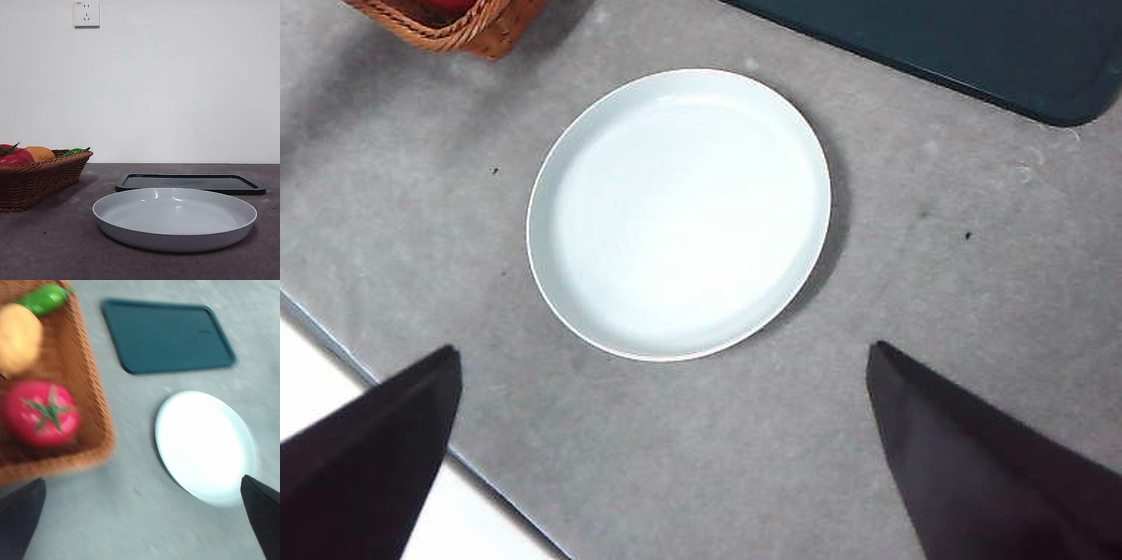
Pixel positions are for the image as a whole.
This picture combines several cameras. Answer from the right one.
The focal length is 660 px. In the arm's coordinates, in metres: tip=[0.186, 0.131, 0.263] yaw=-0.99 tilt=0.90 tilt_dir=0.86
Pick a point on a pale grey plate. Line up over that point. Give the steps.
Pale grey plate: pixel (680, 213)
Where the gripper would land: (822, 484)
Offset right in the image ≈ -0.069 m
Offset up in the image ≈ 0.152 m
Image right, in the arm's axes = (cos(yaw), sin(yaw)) = (cos(-0.99), sin(-0.99)) = (0.549, -0.836)
Image up, in the arm's axes = (-sin(yaw), cos(yaw)) = (0.836, 0.549)
Move = offset right × image right + offset up × image up = -0.069 × (0.549, -0.836) + 0.152 × (0.836, 0.549) = (0.089, 0.141) m
Target = tip + move = (0.186, 0.131) + (0.089, 0.141) = (0.275, 0.272) m
Distance to move = √(0.089² + 0.141²) = 0.167 m
Lined up before the move (within 0.02 m)? 0.167 ≥ 0.02, so no
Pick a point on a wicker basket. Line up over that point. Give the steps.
Wicker basket: pixel (499, 10)
Where the gripper would land: (822, 484)
Offset right in the image ≈ -0.174 m
Offset up in the image ≈ 0.287 m
Image right, in the arm's axes = (cos(yaw), sin(yaw)) = (cos(-0.99), sin(-0.99)) = (0.549, -0.836)
Image up, in the arm's axes = (-sin(yaw), cos(yaw)) = (0.836, 0.549)
Move = offset right × image right + offset up × image up = -0.174 × (0.549, -0.836) + 0.287 × (0.836, 0.549) = (0.144, 0.303) m
Target = tip + move = (0.186, 0.131) + (0.144, 0.303) = (0.330, 0.434) m
Distance to move = √(0.144² + 0.303²) = 0.335 m
Lined up before the move (within 0.02 m)? 0.335 ≥ 0.02, so no
